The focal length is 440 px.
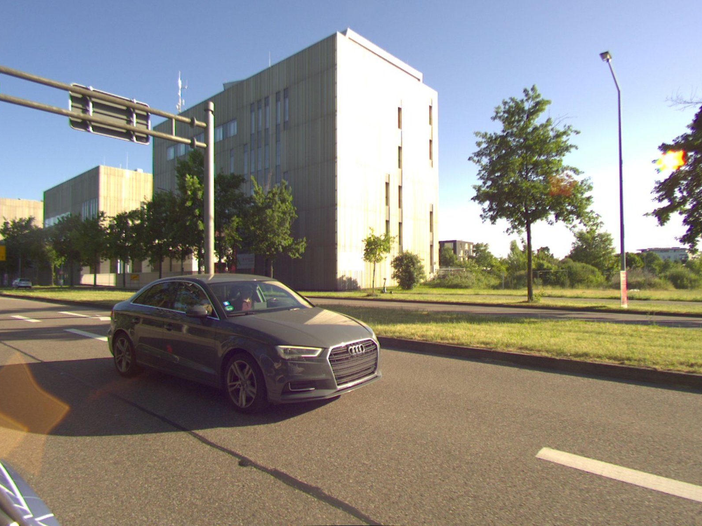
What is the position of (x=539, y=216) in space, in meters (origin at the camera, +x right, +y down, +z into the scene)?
(9.17, -2.18, 21.17)

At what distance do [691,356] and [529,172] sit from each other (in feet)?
53.9

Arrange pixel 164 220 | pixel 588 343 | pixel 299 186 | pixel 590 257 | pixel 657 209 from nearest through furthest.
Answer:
pixel 588 343
pixel 657 209
pixel 299 186
pixel 164 220
pixel 590 257

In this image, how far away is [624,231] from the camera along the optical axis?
19051 mm

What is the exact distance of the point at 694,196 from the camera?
18.4m

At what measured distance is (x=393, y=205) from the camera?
153ft

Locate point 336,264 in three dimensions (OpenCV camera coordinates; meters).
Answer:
(-1.35, 0.13, 40.15)

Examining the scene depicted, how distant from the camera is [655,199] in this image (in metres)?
18.7

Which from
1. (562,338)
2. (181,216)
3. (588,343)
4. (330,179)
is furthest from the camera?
(330,179)

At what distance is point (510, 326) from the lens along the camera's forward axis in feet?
31.3

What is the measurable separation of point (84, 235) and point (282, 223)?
136 ft

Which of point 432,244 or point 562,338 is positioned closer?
point 562,338

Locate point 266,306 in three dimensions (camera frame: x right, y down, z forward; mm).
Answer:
(-1215, 613, 6316)

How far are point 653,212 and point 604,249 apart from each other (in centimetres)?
6589

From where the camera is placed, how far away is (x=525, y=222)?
22111 millimetres

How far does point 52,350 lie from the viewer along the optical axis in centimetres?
840

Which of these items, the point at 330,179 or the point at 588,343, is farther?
the point at 330,179

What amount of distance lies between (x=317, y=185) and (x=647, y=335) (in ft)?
119

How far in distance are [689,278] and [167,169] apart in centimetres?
6729

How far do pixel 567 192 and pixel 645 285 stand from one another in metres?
30.3

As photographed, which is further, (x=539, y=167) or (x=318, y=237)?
(x=318, y=237)

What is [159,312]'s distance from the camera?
18.5 feet

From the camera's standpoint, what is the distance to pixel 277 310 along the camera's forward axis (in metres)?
6.31
